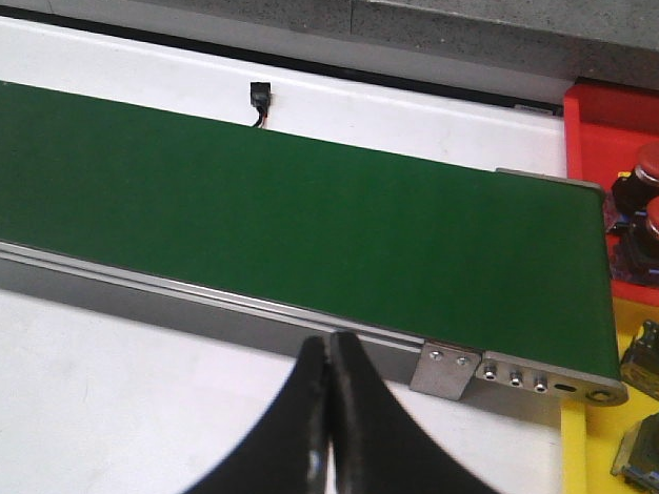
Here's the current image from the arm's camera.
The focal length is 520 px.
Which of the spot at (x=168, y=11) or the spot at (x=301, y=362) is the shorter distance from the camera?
The spot at (x=301, y=362).
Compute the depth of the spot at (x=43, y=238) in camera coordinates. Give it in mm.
340 mm.
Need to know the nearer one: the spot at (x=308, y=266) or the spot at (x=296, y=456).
The spot at (x=296, y=456).
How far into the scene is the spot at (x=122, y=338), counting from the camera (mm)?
375 mm.
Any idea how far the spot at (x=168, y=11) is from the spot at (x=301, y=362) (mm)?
566 mm.
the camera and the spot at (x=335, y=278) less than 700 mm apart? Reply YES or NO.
YES.
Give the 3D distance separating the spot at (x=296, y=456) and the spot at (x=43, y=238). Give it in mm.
327 mm.
